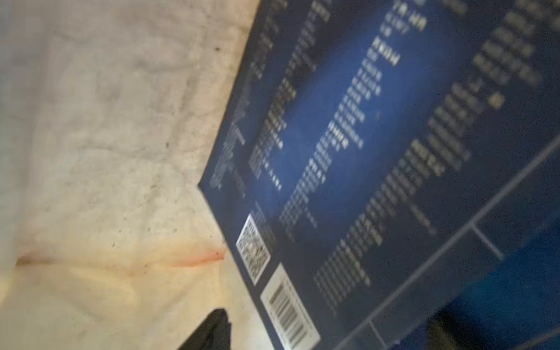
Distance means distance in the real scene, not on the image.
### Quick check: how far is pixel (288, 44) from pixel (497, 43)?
77 millimetres

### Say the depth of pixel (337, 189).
104 millimetres

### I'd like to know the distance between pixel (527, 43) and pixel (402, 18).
34 millimetres

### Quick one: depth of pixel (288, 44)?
118 millimetres

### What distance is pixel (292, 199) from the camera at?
124 millimetres

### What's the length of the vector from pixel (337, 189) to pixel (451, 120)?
45 millimetres

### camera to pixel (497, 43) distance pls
60 millimetres

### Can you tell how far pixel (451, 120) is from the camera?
71 millimetres

